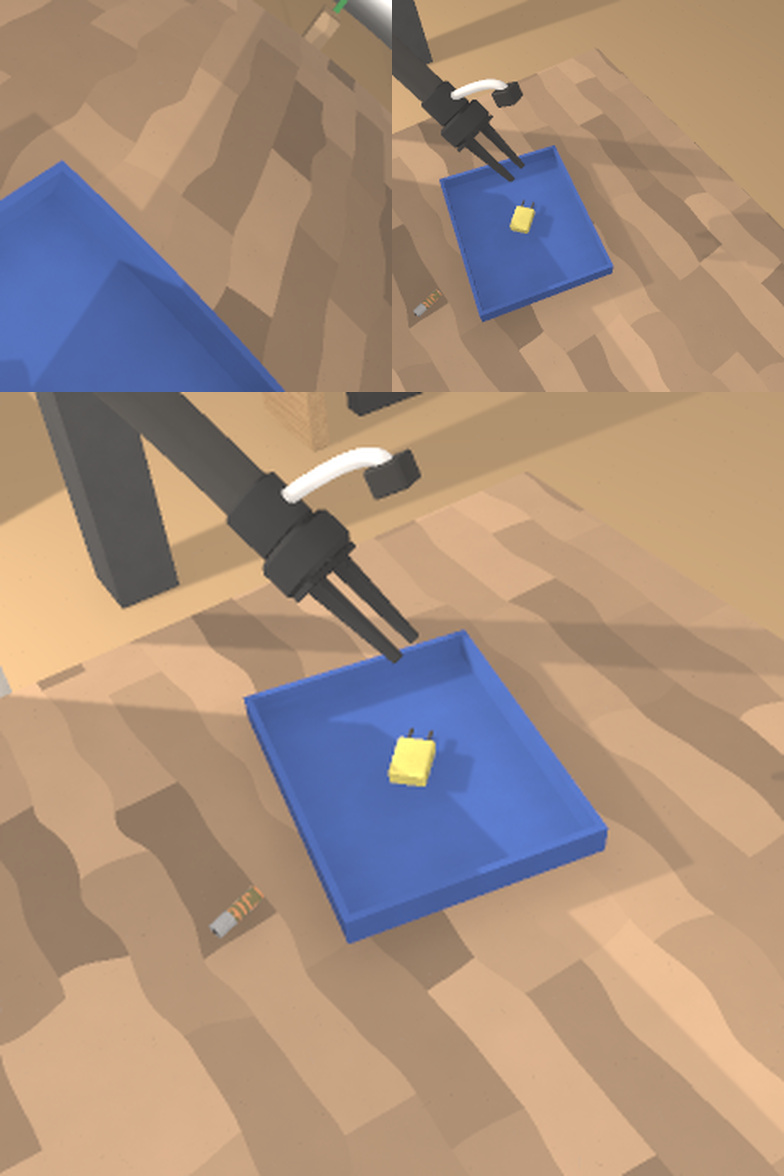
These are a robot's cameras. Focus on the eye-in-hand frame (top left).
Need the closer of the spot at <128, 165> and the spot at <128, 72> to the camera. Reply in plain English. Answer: Comparing how far the spot at <128, 165> and the spot at <128, 72> are from the camera, the nearer is the spot at <128, 165>.
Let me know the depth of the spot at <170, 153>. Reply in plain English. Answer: The distance between the lens and the spot at <170, 153> is 41.5 centimeters.
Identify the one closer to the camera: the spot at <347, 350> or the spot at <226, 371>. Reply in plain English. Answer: Of the spot at <347, 350> and the spot at <226, 371>, the one in front from the camera's view is the spot at <226, 371>.
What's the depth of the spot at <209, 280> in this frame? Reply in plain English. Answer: The spot at <209, 280> has a depth from the camera of 35.6 centimeters.
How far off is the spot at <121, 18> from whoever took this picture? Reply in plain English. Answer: The image puts the spot at <121, 18> at a depth of 52.0 centimeters.
